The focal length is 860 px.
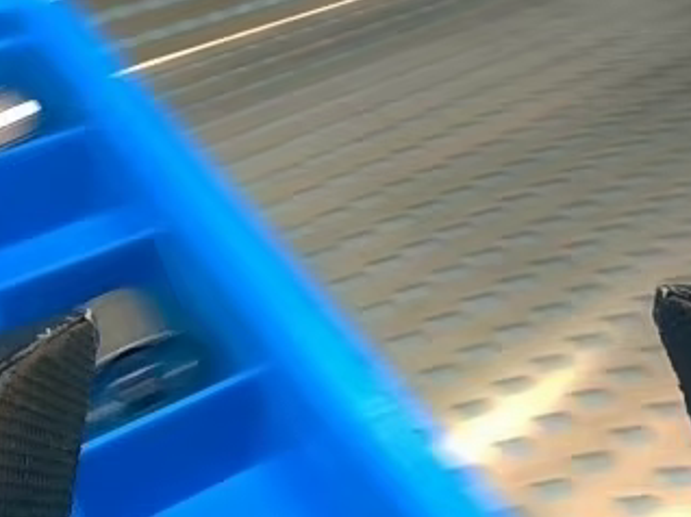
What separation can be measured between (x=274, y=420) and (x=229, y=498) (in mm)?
31

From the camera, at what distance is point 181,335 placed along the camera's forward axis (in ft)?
0.726

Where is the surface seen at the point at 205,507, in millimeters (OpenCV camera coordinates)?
(-34, 61, 211)

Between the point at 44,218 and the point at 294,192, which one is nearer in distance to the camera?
the point at 44,218

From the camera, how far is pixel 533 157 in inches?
13.85

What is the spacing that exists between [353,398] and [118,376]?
0.071 meters

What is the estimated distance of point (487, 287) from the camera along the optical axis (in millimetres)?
296

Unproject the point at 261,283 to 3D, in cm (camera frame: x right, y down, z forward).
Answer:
(-2.0, 0.6, 19.9)

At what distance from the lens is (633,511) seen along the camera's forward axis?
9.33 inches

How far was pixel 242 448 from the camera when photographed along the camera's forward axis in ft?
0.691

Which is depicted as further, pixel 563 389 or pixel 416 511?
pixel 563 389

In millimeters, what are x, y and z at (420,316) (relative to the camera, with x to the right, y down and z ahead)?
(24, 19, 283)

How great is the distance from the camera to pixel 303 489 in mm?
194

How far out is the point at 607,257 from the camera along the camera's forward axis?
12.23 inches

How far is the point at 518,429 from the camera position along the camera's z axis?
0.830 feet

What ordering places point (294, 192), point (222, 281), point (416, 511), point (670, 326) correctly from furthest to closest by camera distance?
point (294, 192), point (222, 281), point (416, 511), point (670, 326)

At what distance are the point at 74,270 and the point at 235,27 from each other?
22.4cm

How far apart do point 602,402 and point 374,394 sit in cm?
11.4

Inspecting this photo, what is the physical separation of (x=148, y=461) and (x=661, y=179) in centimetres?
23.8

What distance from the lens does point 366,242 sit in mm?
307

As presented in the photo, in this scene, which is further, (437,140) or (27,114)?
(437,140)

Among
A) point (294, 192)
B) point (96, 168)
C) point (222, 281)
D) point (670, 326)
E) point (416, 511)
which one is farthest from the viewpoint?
point (294, 192)

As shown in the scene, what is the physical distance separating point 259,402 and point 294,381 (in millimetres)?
20
